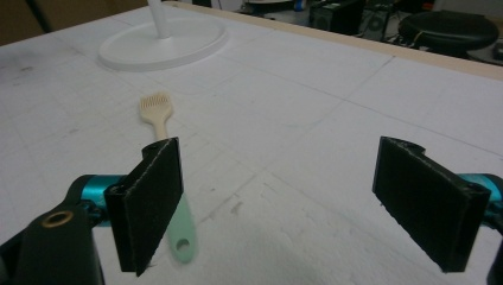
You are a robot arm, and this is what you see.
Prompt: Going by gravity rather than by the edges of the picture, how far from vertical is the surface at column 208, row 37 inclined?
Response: around 89°

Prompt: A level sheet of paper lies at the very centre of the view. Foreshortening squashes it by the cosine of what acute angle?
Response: around 49°

